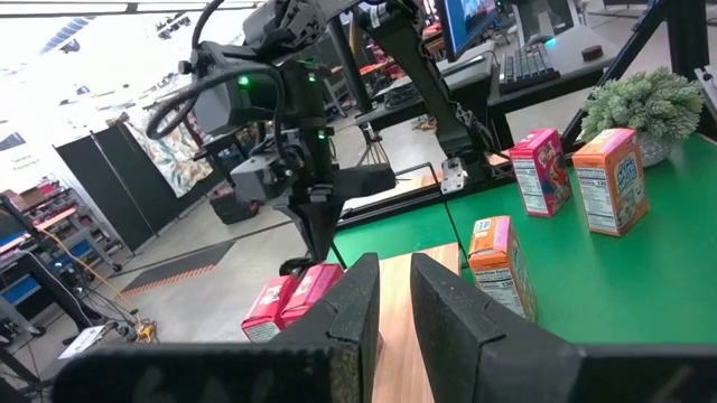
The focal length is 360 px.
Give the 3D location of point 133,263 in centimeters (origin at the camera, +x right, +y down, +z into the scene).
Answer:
(-312.5, 80.5, 493.7)

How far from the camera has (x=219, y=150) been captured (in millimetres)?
4572

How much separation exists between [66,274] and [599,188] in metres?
4.14

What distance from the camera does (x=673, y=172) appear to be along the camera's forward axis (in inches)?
21.25

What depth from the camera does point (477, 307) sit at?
7.1cm

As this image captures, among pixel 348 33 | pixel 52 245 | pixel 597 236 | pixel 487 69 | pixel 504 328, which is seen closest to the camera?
pixel 504 328

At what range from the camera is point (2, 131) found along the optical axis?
4.36 m

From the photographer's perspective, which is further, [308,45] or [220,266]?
[220,266]

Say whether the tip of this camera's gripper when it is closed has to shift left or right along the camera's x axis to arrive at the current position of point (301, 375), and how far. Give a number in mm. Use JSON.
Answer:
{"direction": "left", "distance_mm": 16}

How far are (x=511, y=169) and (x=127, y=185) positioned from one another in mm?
5815

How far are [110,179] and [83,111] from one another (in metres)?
1.00

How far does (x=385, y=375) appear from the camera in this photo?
0.39 meters

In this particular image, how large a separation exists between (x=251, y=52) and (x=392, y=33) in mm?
295

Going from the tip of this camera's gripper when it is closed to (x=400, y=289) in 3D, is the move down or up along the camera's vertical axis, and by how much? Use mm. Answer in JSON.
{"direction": "down", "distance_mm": 100}

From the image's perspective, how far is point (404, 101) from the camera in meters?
1.18

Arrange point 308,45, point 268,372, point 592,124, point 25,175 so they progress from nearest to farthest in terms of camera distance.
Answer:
point 268,372, point 308,45, point 592,124, point 25,175

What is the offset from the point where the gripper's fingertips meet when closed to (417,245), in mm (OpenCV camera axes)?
(93, 56, 565)

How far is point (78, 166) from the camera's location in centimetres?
476.2

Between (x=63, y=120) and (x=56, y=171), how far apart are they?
70.9 centimetres

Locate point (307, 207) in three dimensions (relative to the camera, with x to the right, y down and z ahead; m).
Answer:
(-0.058, 0.003, 0.387)

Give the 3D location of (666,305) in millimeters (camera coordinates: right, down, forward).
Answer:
(315, 104, 372)

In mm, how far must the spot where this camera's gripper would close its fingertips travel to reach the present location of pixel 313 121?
287

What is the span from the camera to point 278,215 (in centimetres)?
409.0

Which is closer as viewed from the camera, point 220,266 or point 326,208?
point 326,208

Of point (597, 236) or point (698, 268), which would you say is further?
point (597, 236)

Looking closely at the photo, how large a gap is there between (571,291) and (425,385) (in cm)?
22.0

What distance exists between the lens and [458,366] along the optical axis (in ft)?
0.22
